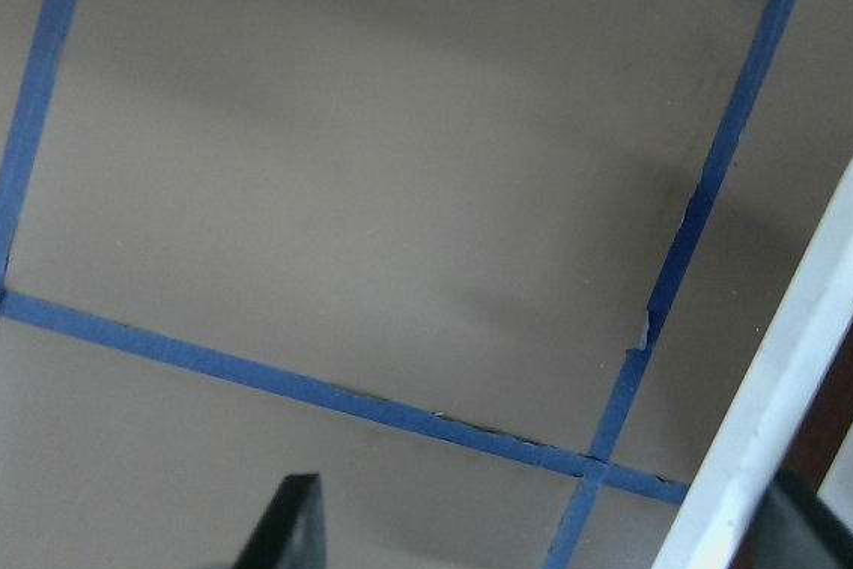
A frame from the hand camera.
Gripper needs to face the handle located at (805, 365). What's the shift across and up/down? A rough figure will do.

Right by 0.05 m, up by 0.03 m.

